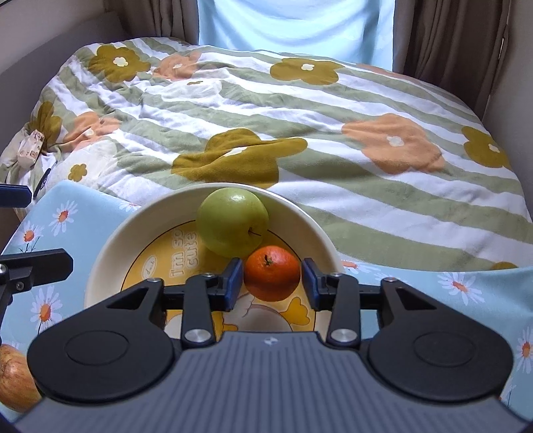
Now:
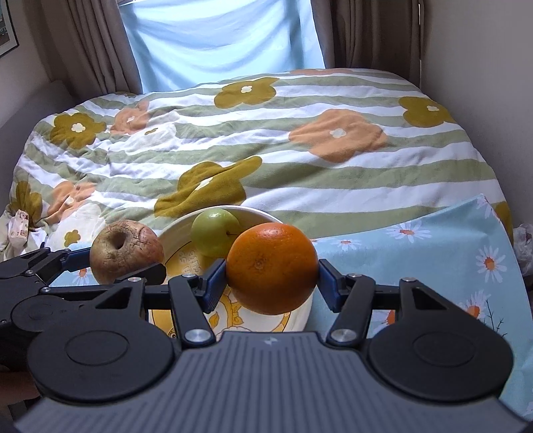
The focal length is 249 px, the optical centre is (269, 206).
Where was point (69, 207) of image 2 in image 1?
[87, 138]
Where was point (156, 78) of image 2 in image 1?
[215, 33]
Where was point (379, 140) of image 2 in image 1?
[437, 163]
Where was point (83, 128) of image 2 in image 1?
[126, 64]
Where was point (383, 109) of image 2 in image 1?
[446, 132]
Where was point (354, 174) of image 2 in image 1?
[403, 191]
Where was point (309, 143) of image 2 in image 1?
[363, 142]
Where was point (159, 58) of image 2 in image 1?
[223, 14]
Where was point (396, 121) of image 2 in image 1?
[457, 149]
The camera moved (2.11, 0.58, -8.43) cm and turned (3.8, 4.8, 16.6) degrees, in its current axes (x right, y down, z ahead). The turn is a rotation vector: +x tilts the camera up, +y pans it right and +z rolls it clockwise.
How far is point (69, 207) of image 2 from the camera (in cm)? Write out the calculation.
In image 1: (87, 138)
Lens distortion: too large to triangulate
Depth ≈ 70.6 cm
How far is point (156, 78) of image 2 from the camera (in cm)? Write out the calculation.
In image 1: (215, 33)
Lens distortion: too large to triangulate
Depth ≈ 134.0 cm
